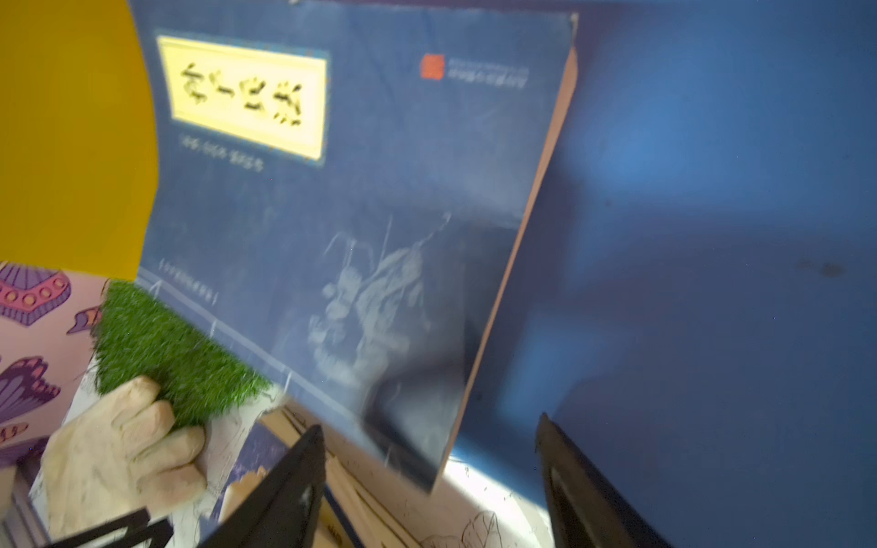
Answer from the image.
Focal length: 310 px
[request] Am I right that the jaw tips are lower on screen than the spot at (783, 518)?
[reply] No.
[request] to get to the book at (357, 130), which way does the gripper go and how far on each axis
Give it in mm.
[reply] 22 mm to the left, 79 mm up and 49 mm forward to get there.
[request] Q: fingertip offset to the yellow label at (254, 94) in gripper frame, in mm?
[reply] Head 67 mm to the left, 90 mm up and 76 mm forward.
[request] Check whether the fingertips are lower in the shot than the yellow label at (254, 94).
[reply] Yes.
